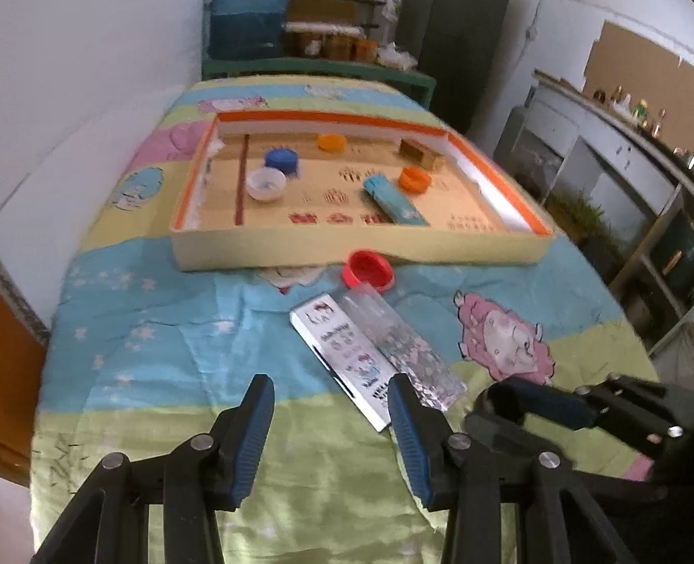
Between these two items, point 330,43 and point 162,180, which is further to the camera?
point 330,43

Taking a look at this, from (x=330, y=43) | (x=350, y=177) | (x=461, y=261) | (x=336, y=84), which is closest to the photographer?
(x=461, y=261)

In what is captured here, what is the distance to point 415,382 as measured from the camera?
0.459 feet

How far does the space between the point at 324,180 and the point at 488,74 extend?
2.34 metres

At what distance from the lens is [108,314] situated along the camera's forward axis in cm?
14.4

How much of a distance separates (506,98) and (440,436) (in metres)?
2.47

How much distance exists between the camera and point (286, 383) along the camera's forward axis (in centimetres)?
14.2

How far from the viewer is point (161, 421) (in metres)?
0.12

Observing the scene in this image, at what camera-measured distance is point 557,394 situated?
12.6 centimetres

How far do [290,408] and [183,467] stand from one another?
0.08 m

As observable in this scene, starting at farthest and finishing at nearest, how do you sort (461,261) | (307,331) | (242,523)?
(461,261)
(307,331)
(242,523)

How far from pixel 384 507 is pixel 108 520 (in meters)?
0.11

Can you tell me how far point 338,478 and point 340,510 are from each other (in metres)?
0.01

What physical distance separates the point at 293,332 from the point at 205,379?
0.171 feet

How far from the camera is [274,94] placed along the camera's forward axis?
0.49 m

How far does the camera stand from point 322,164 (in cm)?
28.1

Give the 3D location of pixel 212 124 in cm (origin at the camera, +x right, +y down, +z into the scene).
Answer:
(-13.6, -16.6, 27.2)

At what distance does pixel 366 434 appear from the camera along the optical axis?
5.21 inches

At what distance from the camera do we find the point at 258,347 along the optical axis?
15.1 centimetres

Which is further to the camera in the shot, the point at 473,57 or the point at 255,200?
the point at 473,57

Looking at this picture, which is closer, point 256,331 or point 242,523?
point 242,523

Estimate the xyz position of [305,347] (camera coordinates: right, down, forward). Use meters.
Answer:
(-0.021, 0.034, 0.157)

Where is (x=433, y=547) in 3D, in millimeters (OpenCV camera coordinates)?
(41, 117, 97)
